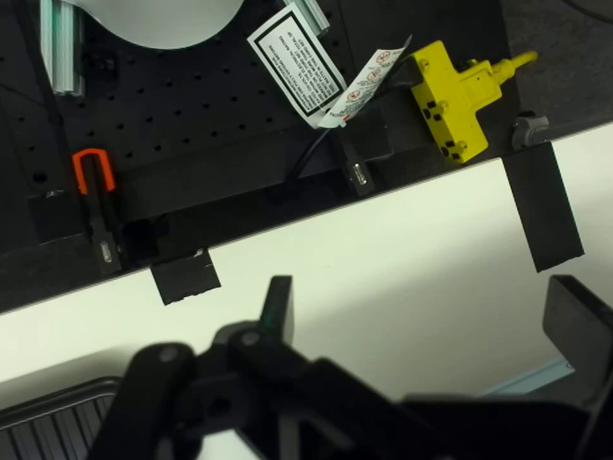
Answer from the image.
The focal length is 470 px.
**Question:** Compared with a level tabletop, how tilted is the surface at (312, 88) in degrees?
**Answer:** roughly 12°

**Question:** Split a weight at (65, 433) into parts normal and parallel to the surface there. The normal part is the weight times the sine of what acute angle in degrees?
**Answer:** roughly 85°

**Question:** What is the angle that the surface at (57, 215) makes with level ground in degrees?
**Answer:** roughly 10°

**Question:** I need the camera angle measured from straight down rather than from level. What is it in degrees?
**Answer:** roughly 5°

